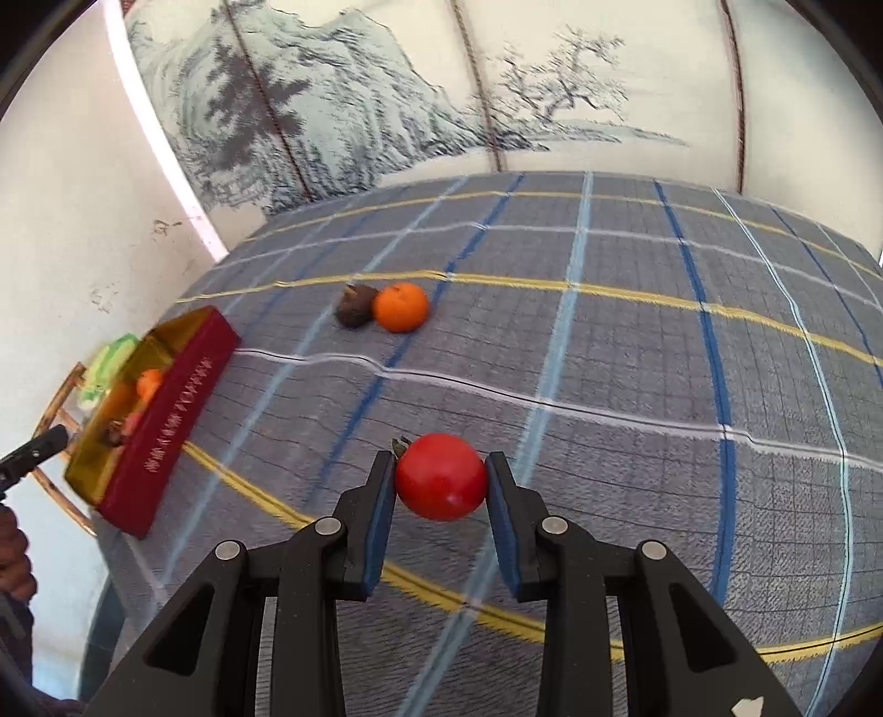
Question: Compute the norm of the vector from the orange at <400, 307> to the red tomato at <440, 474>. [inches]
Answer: 5.9

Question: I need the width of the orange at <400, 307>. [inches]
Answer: 1.6

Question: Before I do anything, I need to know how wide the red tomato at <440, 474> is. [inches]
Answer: 1.2

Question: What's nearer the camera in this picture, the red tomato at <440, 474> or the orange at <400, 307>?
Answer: red tomato

